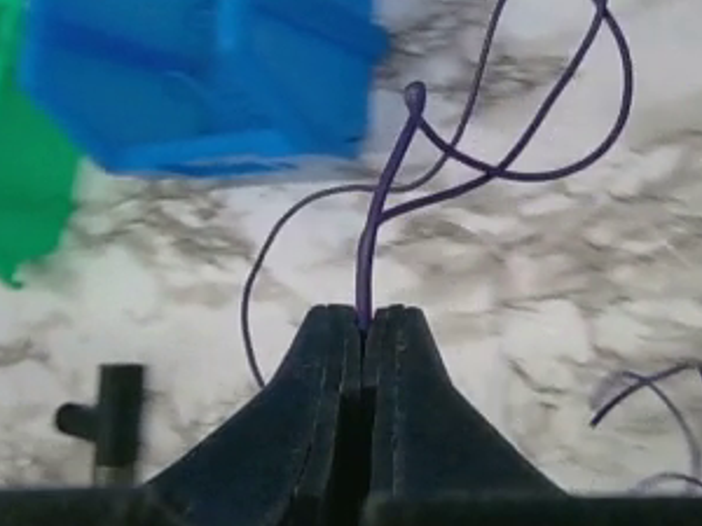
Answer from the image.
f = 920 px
Q1. The spot at column 256, row 90 or the spot at column 223, row 370, farther from camera?
A1. The spot at column 223, row 370 is the more distant one.

Q2. Answer this for the image: the spot at column 97, row 78 closer to the camera than the spot at column 607, row 424?
A2. Nope.

Q3. I need to know which of the spot at column 141, row 412 and the spot at column 647, row 162 is farther from the camera.
A3. The spot at column 141, row 412, by depth.

Q4. the depth at the spot at column 679, row 386?
A4. Its depth is about 0.370 m.

